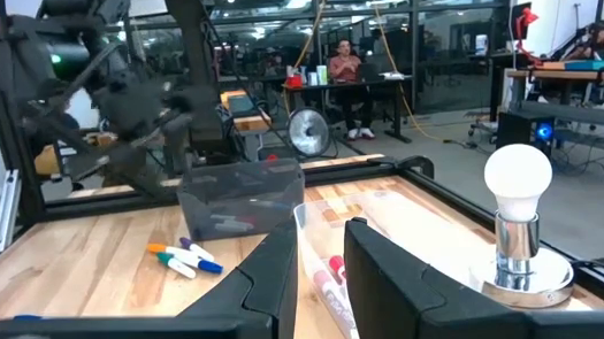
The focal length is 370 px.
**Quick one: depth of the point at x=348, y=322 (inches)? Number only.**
14.1

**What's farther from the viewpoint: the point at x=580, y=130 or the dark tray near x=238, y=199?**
point at x=580, y=130

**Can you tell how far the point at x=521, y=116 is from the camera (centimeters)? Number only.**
318.8

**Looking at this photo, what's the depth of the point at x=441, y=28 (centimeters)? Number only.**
429.6

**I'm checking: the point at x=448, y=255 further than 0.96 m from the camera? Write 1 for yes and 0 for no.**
0

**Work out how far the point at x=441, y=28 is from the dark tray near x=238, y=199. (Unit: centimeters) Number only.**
442.2

